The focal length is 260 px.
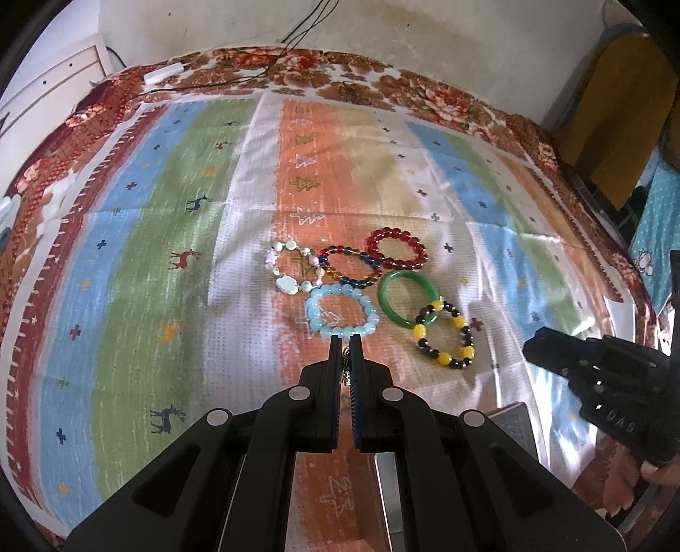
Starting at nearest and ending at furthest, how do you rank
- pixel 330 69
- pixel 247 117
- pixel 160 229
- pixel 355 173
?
pixel 160 229 → pixel 355 173 → pixel 247 117 → pixel 330 69

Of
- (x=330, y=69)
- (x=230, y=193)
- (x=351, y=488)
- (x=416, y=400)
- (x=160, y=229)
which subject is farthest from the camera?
(x=330, y=69)

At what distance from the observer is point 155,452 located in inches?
5.28

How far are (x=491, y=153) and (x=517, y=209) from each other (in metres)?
0.30

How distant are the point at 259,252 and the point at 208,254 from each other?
57mm

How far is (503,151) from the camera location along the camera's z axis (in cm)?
73.3

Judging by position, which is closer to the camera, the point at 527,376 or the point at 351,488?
the point at 351,488

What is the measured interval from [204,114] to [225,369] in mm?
523

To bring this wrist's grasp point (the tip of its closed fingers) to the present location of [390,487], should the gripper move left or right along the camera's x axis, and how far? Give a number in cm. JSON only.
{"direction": "right", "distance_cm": 2.8}

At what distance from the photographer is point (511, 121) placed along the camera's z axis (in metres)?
0.80

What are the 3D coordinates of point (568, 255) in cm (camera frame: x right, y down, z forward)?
(55.2, -6.2, 46.5)

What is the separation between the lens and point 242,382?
192 mm

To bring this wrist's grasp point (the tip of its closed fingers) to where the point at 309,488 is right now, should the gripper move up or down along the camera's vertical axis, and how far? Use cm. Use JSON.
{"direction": "down", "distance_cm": 12.9}

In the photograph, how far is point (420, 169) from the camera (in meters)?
0.45

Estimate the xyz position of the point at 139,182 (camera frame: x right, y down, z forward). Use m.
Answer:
(-0.307, -0.147, 0.281)

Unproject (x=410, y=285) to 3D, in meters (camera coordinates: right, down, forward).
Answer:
(0.077, 0.006, 0.298)

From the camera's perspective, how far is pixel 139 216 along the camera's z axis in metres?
0.25

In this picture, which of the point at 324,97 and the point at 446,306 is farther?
the point at 324,97

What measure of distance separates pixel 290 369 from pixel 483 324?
0.23 meters

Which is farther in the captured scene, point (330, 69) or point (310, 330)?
point (330, 69)

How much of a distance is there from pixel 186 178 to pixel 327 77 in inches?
23.91

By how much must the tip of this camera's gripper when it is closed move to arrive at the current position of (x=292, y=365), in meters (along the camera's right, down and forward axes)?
(-0.045, 0.039, 0.084)

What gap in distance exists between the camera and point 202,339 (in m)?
0.20

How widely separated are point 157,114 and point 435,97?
860 mm

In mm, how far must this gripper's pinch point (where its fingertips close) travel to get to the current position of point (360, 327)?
118

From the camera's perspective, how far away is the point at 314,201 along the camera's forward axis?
33.5cm

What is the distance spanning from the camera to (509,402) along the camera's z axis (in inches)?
8.97
